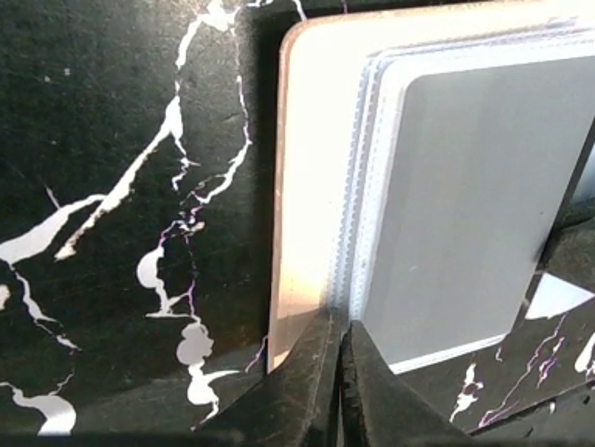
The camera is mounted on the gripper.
**Question:** from the fingertips, is the grey card at (493, 140) under 9 centimetres away
Write 1 for yes and 0 for no.
**Answer:** 1

